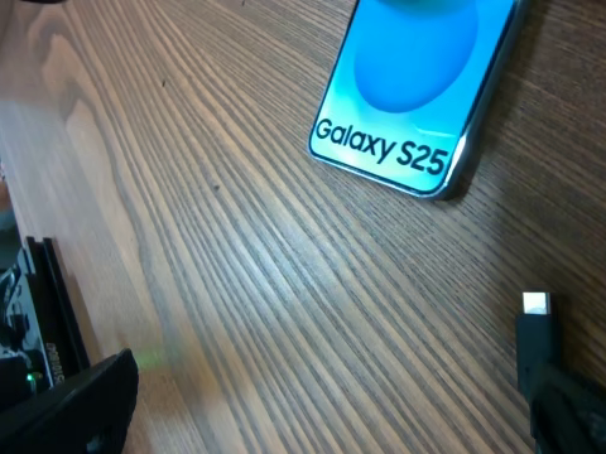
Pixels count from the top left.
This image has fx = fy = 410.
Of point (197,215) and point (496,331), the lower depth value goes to point (496,331).
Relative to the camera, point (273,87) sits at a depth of 208mm.
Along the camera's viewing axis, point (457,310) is 134mm out.
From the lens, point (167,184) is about 267mm away.
